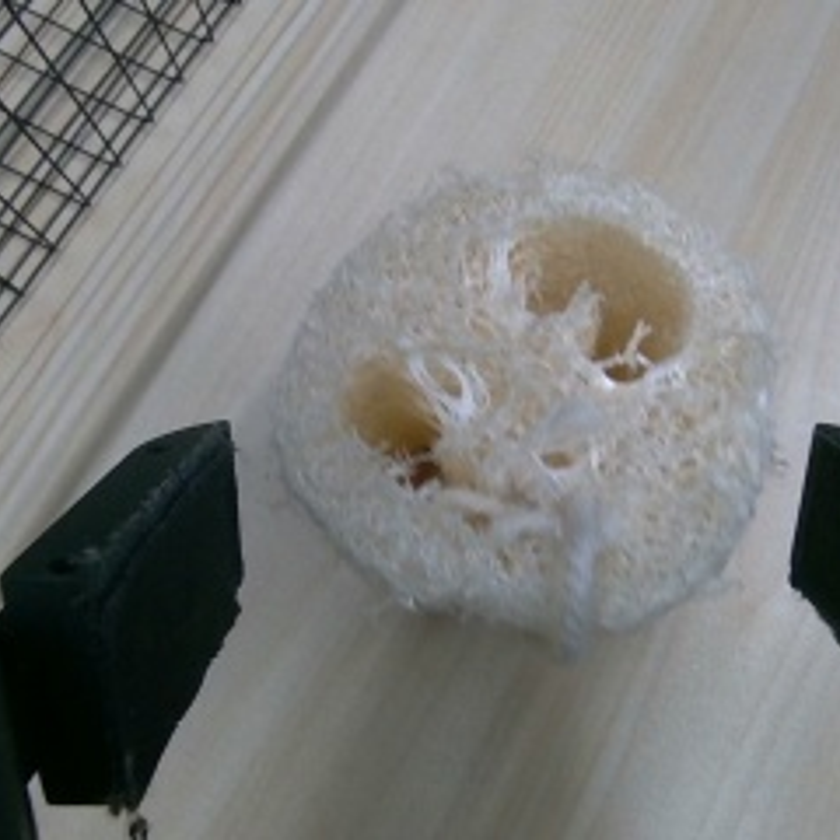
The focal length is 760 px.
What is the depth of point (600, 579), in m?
0.079
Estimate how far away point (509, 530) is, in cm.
8.1
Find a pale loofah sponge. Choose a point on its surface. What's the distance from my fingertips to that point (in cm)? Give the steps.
Where the fingertips would meet: pixel (516, 470), depth ≈ 11.4 cm
Pale loofah sponge: pixel (526, 428), depth ≈ 8.9 cm
Forward = object depth - fingertip depth = 8.9 - 11.4 = -2.5 cm
Right of the fingertips ≈ -0.1 cm
Down from the fingertips ≈ -0.7 cm
Distance = √(forward² + right² + down²) = √((-2.5)² + (-0.1)² + (-0.7)²) = 2.6 cm
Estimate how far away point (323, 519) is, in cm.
8.7
